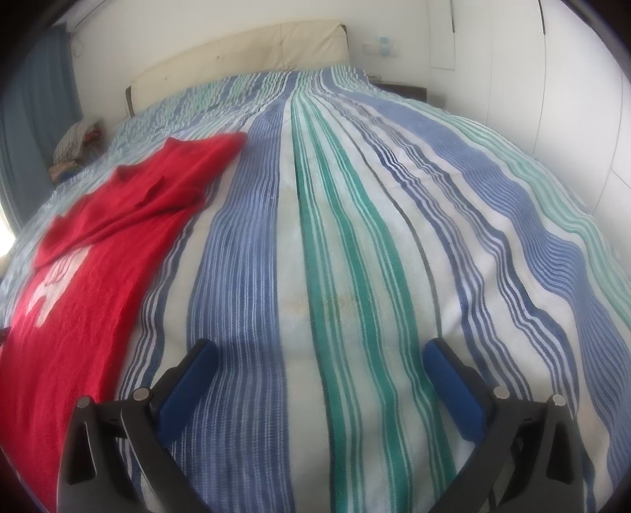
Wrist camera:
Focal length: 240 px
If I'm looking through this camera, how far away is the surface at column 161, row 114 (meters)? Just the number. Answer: 1.052
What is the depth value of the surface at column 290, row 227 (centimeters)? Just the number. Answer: 14.2
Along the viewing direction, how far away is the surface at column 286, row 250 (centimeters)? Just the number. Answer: 12.8
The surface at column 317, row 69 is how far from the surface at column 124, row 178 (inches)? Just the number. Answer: 53.5
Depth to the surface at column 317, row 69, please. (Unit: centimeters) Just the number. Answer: 109.7
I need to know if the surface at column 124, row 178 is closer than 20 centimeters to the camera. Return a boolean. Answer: false
